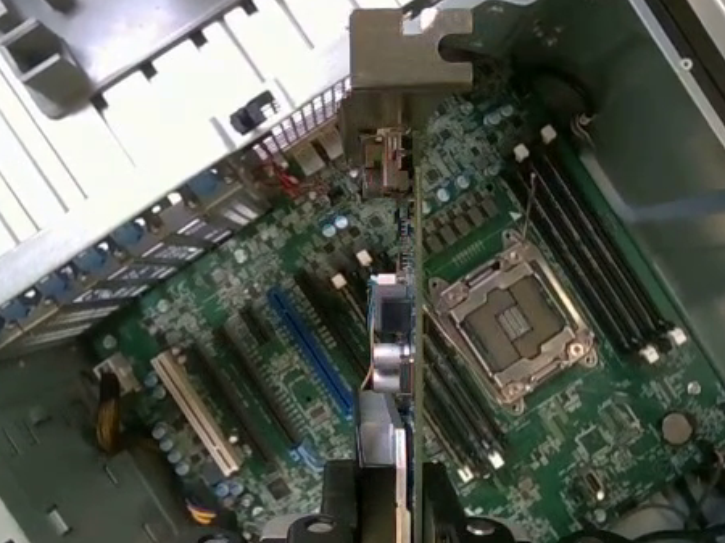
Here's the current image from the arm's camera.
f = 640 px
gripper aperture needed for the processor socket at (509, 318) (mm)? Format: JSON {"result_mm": 77}
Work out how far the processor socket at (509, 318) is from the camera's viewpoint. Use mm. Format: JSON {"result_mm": 399}
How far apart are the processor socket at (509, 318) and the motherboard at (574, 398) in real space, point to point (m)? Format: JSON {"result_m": 0.066}
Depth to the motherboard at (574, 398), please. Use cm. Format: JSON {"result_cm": 40.1}
